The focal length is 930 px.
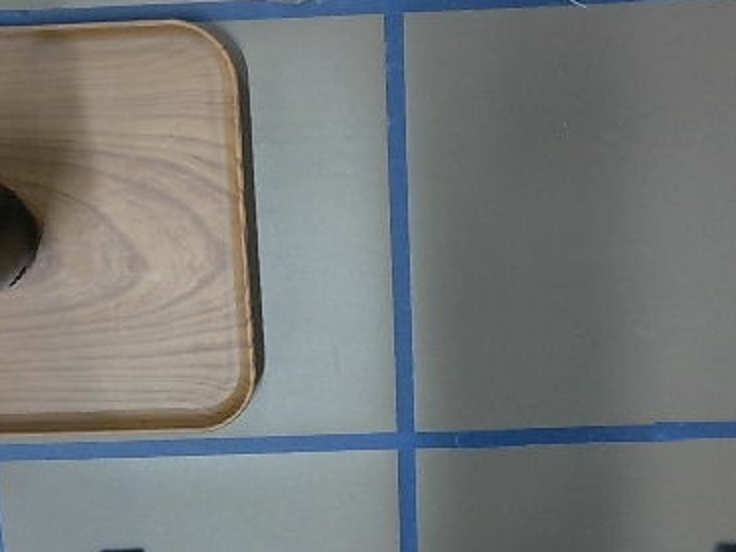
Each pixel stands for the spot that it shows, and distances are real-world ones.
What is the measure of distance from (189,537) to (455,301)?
209mm

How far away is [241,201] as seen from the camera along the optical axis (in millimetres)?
494

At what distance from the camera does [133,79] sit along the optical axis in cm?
48.3

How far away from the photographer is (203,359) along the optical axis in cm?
51.8

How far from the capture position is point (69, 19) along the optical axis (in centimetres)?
47.8

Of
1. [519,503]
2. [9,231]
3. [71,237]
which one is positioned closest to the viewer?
[9,231]

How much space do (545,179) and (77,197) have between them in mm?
252

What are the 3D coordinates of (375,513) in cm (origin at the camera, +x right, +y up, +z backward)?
(0.4, -13.6, -54.1)

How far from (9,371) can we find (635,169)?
1.189 ft

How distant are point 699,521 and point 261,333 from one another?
272 mm

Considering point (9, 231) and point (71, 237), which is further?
point (71, 237)

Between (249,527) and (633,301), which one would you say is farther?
(249,527)

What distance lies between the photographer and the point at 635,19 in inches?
18.71

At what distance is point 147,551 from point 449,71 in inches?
12.81

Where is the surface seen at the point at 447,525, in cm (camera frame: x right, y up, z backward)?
(4.5, -14.3, -54.2)

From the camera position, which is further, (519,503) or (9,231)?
(519,503)

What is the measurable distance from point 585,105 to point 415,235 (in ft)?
0.369

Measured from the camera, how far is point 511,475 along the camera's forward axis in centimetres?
53.5

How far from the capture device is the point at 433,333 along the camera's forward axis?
1.692ft

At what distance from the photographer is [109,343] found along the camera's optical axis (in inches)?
20.36

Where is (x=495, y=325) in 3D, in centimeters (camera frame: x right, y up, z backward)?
(7.0, -2.7, -51.4)

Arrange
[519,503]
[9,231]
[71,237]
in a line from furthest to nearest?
1. [519,503]
2. [71,237]
3. [9,231]

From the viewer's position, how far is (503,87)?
0.484 metres
